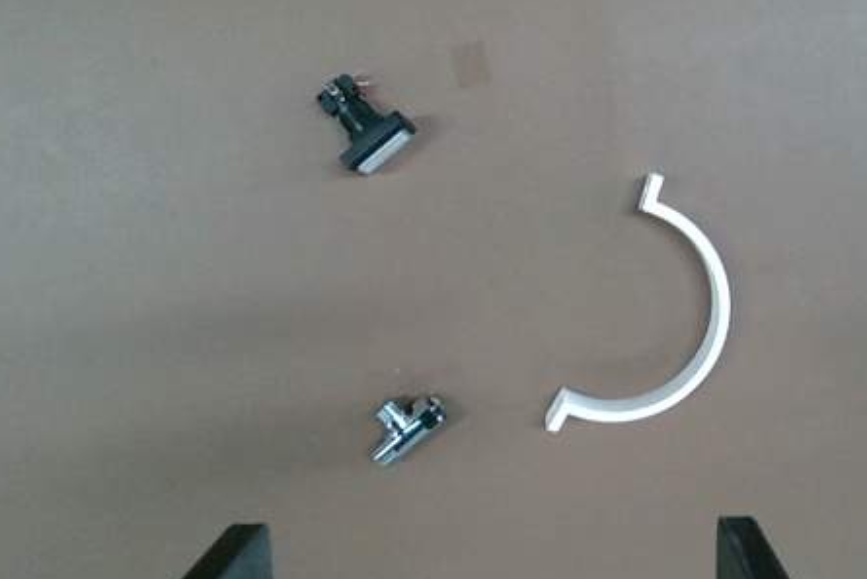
> Are the gripper fingertips closer than 20 centimetres to the curved white strip @ 571,404? (yes/no)
no
